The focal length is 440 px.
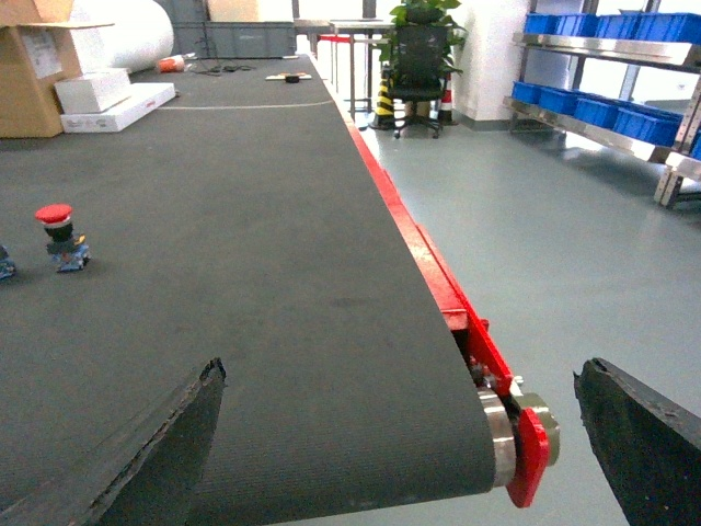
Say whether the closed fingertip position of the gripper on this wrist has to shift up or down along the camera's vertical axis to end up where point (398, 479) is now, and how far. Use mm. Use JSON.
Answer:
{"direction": "down", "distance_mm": 143}

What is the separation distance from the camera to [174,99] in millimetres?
1566

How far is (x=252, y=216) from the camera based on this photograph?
711mm

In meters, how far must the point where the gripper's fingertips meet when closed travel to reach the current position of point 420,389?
0.304

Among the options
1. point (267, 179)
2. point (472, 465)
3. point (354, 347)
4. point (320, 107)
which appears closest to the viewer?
point (472, 465)

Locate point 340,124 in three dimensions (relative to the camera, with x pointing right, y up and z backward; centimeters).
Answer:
(-4.9, 41.9, -124.2)

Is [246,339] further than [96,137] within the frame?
No

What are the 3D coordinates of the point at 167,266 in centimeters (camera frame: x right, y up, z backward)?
(-24.6, 0.7, -56.6)

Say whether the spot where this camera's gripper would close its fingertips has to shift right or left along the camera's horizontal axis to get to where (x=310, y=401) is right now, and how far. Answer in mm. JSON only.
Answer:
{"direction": "left", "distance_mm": 49}

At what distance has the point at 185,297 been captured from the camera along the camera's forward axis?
506mm

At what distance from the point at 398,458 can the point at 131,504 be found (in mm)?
315

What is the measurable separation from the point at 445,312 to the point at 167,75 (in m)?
2.140

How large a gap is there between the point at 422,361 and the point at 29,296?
0.450 meters

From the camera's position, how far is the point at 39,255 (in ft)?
1.908

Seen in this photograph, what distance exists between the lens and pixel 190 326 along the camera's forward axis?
46.0cm

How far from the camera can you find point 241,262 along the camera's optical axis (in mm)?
578

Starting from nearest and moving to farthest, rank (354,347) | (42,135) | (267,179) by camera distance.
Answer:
(354,347)
(267,179)
(42,135)

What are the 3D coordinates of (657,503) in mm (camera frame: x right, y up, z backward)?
(54, -41, -78)

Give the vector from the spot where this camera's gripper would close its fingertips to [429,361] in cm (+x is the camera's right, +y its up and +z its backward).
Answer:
(6.0, -6.2, -31.8)

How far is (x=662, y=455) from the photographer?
2.98 inches

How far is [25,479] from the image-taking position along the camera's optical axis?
31.9 cm

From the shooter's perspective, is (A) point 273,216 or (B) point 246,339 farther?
(A) point 273,216

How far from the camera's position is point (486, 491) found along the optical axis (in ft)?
1.219

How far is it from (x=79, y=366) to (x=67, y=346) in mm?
37

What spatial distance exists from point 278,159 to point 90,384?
0.674 m

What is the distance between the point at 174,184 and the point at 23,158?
1.342ft

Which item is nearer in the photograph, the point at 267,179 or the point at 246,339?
the point at 246,339
